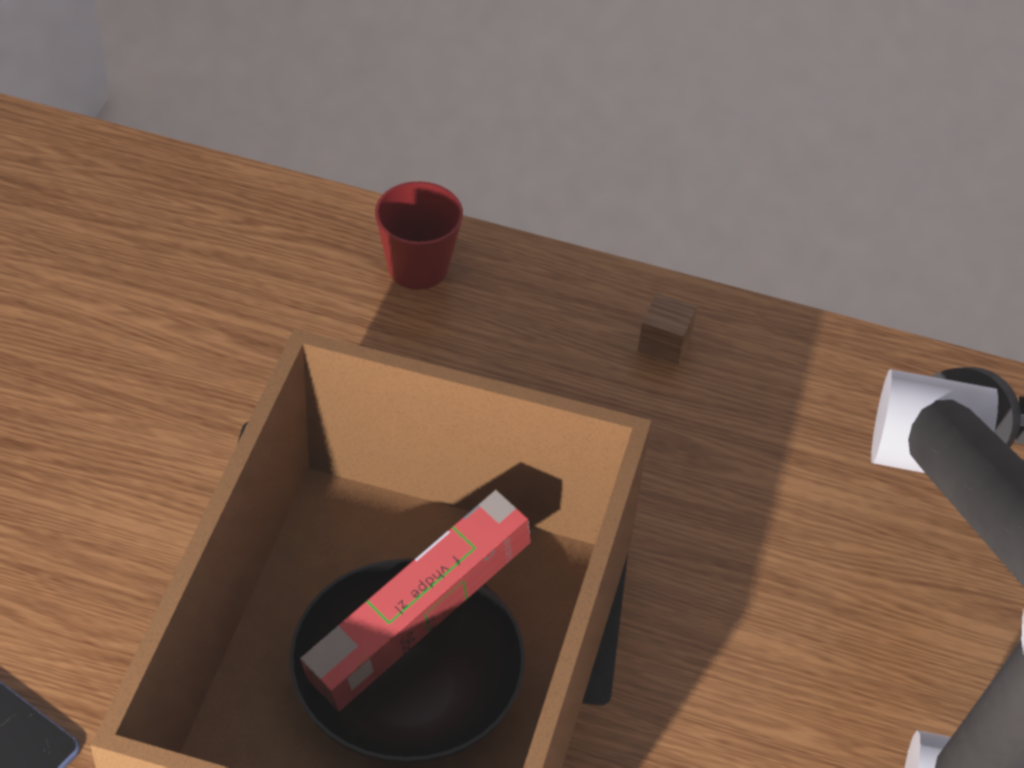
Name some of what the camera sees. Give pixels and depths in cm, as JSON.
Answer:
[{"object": "bowl", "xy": [423, 682], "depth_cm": 156.5}, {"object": "cup", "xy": [418, 223], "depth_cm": 186.1}]

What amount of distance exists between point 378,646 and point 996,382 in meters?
0.524

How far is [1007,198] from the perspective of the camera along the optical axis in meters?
3.094

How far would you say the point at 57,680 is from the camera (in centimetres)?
155.8

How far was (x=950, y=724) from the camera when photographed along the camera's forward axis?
61.95 inches

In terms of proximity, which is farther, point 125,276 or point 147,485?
point 125,276

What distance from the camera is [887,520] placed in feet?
5.581

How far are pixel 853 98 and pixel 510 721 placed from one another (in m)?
1.919

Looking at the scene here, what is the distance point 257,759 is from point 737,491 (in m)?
0.485

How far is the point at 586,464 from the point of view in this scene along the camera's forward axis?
1.586m

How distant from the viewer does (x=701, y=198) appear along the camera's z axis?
120.42 inches

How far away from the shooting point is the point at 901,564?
5.485 ft

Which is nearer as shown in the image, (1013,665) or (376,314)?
(1013,665)

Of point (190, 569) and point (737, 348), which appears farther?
point (737, 348)

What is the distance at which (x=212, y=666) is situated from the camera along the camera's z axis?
1.548m

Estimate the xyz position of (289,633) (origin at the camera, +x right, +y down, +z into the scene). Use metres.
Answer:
(-0.182, 0.204, 1.593)

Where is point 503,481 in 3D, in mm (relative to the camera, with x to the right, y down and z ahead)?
(-7, 82, 1635)

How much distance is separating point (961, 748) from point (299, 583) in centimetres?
57.8
